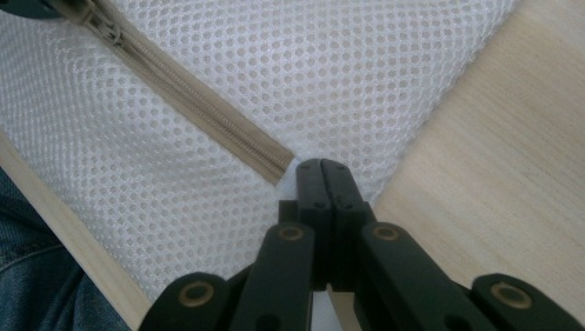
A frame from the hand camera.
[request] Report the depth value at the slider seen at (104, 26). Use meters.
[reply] Roughly 0.122 meters
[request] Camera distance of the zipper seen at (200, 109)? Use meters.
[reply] Roughly 0.117 meters
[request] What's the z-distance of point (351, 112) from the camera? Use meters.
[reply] Roughly 0.113 meters
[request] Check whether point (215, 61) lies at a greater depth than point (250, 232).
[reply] Yes
